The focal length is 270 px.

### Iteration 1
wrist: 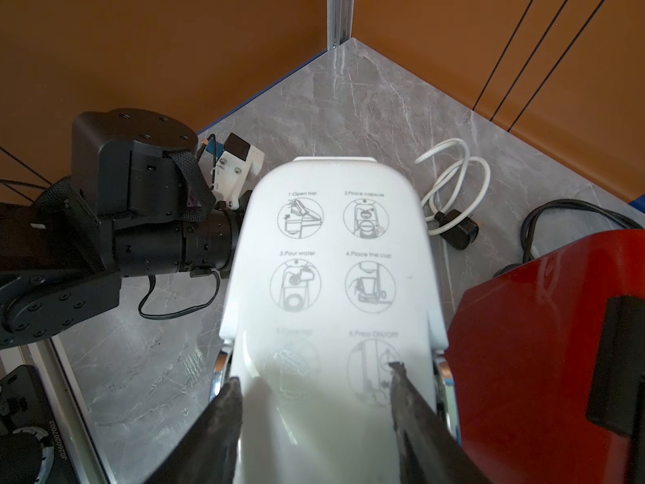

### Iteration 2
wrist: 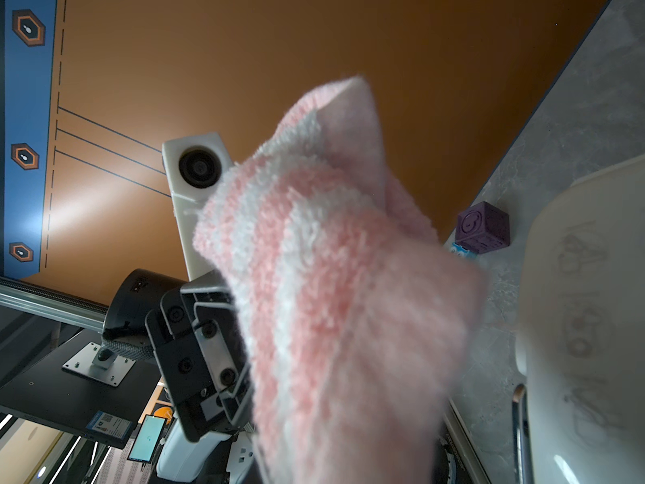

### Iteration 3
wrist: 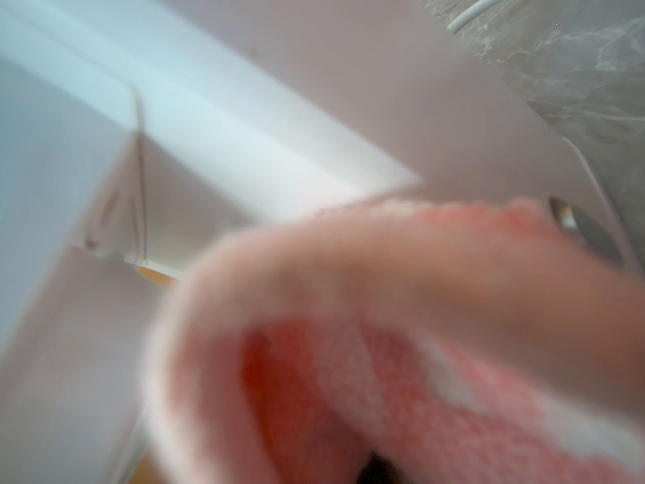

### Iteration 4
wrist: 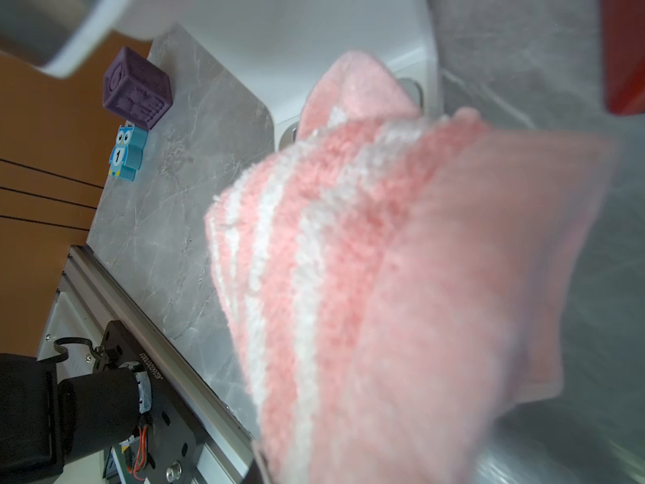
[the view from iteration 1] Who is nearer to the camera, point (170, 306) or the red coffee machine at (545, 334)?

That would be the red coffee machine at (545, 334).

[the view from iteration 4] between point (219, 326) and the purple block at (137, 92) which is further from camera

It's the purple block at (137, 92).

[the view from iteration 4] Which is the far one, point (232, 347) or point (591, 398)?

Farther: point (232, 347)

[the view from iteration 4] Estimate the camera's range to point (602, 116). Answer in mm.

Its depth is about 132 mm.

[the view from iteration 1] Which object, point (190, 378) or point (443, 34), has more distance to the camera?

Point (443, 34) is the more distant one.

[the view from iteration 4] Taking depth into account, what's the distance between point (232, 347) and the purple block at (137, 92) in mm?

I'd say 303 mm.

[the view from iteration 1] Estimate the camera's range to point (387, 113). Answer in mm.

505 mm from the camera.

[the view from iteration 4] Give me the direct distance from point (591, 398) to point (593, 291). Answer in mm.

Somewhere around 43 mm.

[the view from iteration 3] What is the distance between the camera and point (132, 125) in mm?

That's 54 mm.

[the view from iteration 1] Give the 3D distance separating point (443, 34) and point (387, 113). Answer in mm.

159 mm

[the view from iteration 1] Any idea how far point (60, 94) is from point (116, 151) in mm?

About 335 mm apart.

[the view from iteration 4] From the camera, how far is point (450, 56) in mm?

174 mm.

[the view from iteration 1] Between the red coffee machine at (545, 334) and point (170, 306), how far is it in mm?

Straight line: 393 mm.

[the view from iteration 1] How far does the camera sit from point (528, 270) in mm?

Roughly 249 mm from the viewpoint.

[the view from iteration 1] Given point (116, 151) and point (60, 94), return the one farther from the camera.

The farther one is point (60, 94).

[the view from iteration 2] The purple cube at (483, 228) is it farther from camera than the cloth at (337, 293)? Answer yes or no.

Yes.

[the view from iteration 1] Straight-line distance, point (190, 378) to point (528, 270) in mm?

Somewhere around 373 mm.

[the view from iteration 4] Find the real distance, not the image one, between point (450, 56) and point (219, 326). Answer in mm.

approx 263 mm

